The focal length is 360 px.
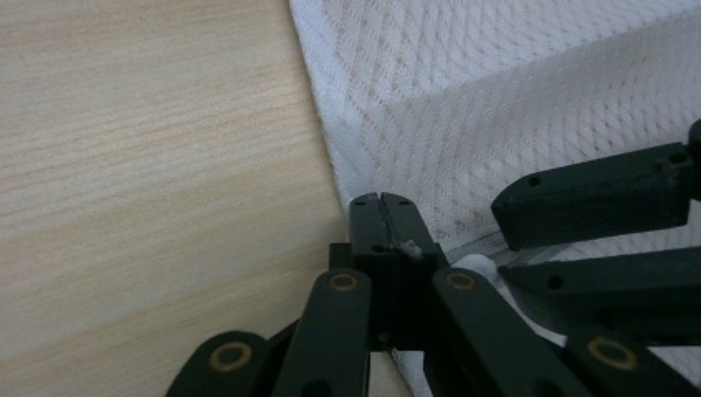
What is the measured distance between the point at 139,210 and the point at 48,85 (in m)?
0.044

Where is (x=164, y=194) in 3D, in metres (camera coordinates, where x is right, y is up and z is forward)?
(-0.058, 0.001, 0.111)

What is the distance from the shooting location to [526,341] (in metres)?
0.050

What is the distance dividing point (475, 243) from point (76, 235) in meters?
0.133

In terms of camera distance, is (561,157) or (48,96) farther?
(561,157)

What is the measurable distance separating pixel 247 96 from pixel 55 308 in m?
0.084

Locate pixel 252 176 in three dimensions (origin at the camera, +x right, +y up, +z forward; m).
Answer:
(-0.032, 0.007, 0.118)

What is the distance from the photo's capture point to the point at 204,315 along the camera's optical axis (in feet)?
0.364

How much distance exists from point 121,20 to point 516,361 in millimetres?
137

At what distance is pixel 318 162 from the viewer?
0.123 metres

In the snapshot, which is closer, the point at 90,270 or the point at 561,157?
the point at 90,270

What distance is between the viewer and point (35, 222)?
0.101 metres

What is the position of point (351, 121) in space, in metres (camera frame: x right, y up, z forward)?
(0.000, 0.026, 0.123)

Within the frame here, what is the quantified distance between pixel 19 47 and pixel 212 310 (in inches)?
3.72

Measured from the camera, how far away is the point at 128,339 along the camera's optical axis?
0.105 meters

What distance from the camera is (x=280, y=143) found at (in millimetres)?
121

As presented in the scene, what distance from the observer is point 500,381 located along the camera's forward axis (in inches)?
1.76

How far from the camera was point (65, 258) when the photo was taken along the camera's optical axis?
10.2 centimetres

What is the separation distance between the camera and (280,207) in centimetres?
11.9

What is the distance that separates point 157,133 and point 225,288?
2.09 inches
